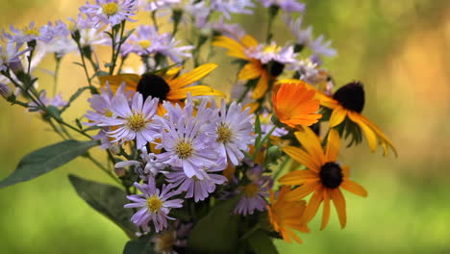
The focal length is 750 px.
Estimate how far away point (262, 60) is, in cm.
47.1
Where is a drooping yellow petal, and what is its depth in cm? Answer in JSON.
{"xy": [193, 92], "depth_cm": 42.4}
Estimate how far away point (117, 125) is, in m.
0.395
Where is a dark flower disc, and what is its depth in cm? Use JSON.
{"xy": [351, 96], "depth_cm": 46.1}
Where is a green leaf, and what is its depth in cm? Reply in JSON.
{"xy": [106, 202], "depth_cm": 47.9}
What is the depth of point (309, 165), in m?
0.440
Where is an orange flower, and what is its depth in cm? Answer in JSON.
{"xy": [319, 176], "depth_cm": 44.2}
